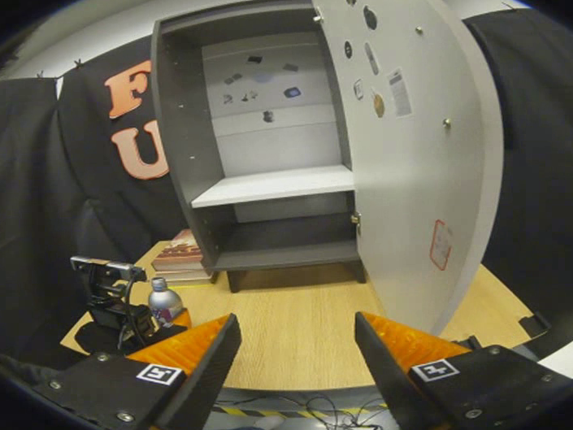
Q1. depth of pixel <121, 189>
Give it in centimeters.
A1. 88.6cm

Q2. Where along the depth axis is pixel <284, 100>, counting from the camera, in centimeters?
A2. 82.0cm

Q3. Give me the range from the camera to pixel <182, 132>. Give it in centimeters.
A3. 59.0cm

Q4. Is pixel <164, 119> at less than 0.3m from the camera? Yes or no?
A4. No

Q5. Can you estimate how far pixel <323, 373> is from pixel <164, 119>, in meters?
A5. 0.673m

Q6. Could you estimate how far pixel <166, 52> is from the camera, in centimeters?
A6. 44.3cm

